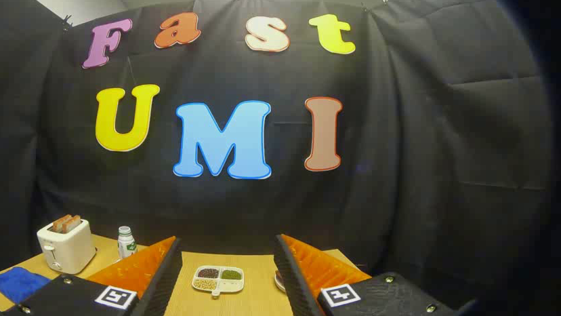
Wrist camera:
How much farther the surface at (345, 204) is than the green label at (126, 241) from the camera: 35cm.
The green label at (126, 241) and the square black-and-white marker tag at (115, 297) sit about 59cm from each other.
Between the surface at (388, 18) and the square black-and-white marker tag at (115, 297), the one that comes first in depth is the square black-and-white marker tag at (115, 297).
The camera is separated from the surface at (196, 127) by 74cm.
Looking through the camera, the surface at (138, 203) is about 70cm away.
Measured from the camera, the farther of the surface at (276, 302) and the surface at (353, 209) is the surface at (353, 209).
